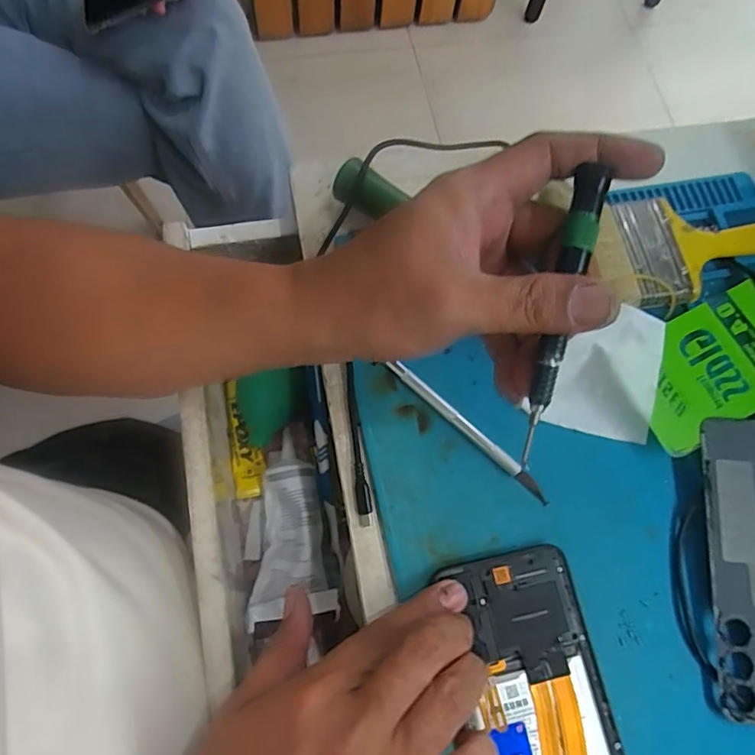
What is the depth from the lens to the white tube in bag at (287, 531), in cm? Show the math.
Edge pixels: (284, 430), (319, 614)
Actual size across the line of sight: about 12.8 cm
Size in pixels = sqrt((319 - 284)^2 + (614 - 430)^2) = 187 px
Focal length: about 550 px
Depth = focal length * actual size / size in pixels = 550 * 12.8 / 187 = 37.6 cm
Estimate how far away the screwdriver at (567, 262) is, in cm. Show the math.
Edge pixels: (596, 162), (522, 467)
Actual size across the line of sight: about 13.6 cm
Size in pixels = sqrt((596 - 522)^2 + (467 - 162)^2) = 314 px
Depth = focal length * actual size / size in pixels = 550 * 13.6 / 314 = 23.8 cm
